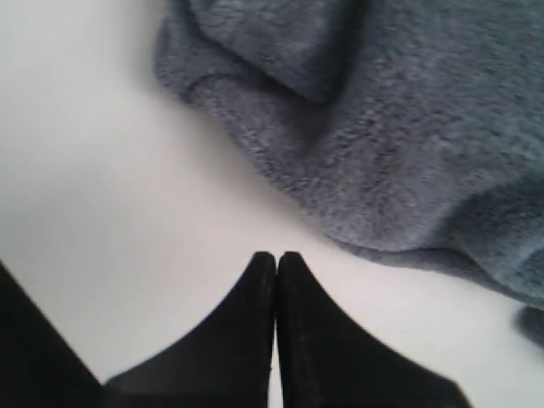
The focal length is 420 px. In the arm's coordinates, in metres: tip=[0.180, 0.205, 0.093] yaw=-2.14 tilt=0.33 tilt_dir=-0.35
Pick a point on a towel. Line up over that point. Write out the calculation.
Towel: pixel (392, 114)
Spot straight below the gripper: (284, 244)
Gap right in the image ≈ 0.035 m
Gap up in the image ≈ 0.058 m
Image right, in the arm's axes = (cos(yaw), sin(yaw)) = (cos(-2.14), sin(-2.14)) = (-0.539, -0.842)
Image up, in the arm's axes = (-sin(yaw), cos(yaw)) = (0.842, -0.539)
Move = gap right * image right + gap up * image up = 0.035 * (-0.539, -0.842) + 0.058 * (0.842, -0.539) = (0.030, -0.061) m
New position = tip + move = (0.180, 0.205) + (0.030, -0.061) = (0.210, 0.144) m
Length of the move = sqrt(0.030^2 + (-0.061)^2) = 0.068 m
Lined up before the move (within 0.02 m)? 0.068 >= 0.02, so no
